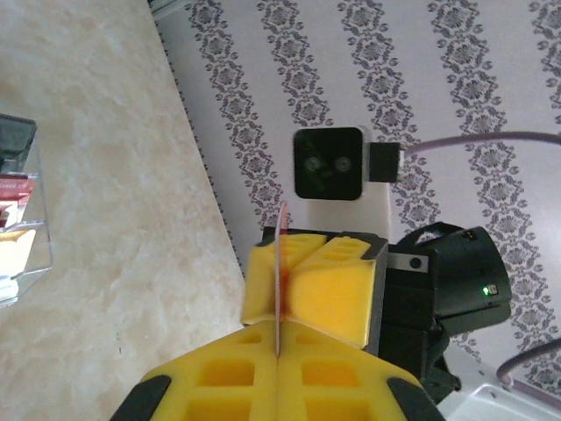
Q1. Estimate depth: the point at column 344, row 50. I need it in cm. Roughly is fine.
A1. Looks like 61 cm.

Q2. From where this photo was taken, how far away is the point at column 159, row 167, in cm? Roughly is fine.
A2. I'd estimate 50 cm.

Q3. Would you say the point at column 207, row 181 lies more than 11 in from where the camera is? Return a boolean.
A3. true

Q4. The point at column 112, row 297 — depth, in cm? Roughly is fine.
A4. The depth is 35 cm.

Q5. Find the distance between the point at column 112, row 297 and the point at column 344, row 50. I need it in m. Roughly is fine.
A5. That's roughly 0.54 m.

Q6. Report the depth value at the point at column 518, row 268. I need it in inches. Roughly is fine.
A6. 23 in, roughly.

